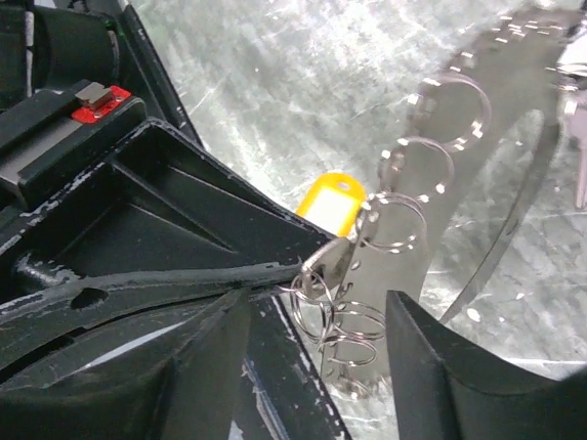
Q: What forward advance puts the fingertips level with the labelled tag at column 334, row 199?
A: About 4.7 centimeters along the axis.
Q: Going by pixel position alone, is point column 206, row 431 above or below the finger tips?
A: Point column 206, row 431 appears below the finger tips in the picture.
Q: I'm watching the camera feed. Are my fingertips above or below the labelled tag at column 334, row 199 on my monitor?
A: The fingertips appear below the labelled tag at column 334, row 199 in the 2D image.
